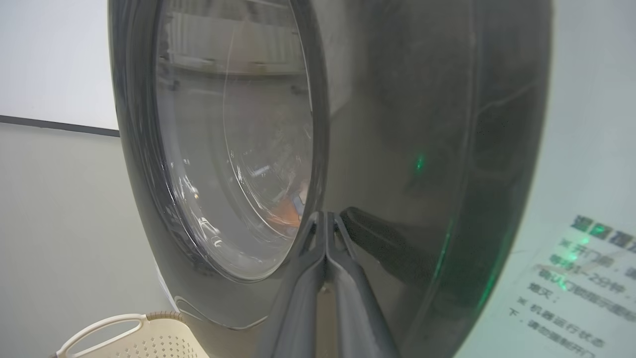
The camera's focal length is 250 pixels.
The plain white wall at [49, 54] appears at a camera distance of 86 centimeters.
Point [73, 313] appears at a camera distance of 45 centimeters.
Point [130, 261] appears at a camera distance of 60 centimeters.
